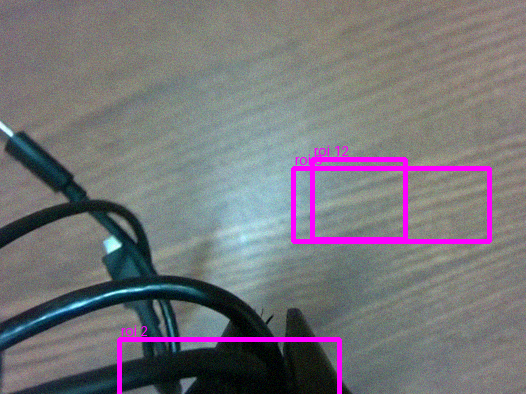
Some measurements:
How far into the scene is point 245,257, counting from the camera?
9.7 in
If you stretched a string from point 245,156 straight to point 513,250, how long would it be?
7.9 in
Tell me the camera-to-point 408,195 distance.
9.8 in
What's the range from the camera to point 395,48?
10.5 in
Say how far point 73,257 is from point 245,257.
4.6 in
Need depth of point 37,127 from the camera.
10.4 in
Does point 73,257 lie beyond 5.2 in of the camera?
yes
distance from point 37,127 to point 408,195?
10.8 in
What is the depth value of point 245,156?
10.1 in
